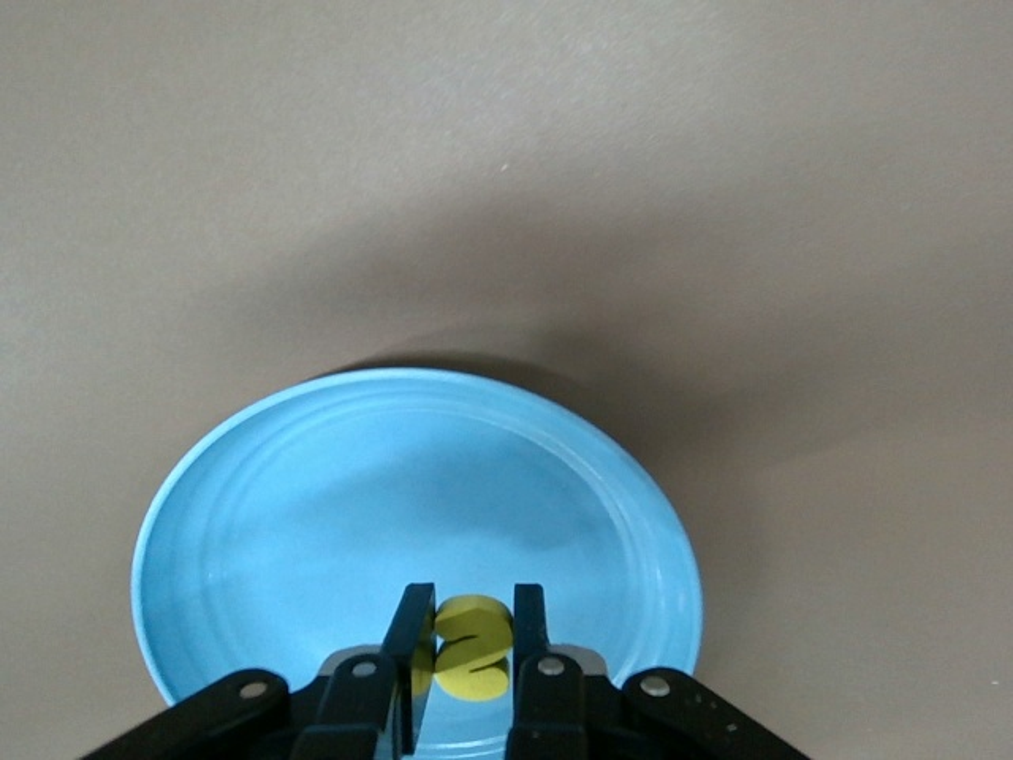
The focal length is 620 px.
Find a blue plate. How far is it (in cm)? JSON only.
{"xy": [353, 486], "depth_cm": 21.7}
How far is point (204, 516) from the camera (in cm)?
21.4
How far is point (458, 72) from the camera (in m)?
0.179
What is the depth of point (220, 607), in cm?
23.0
